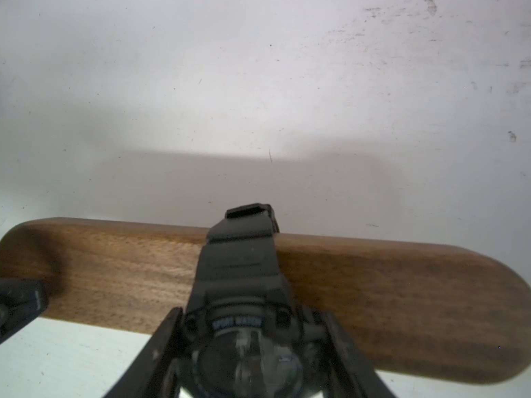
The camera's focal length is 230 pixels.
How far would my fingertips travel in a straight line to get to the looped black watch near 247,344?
27 millimetres
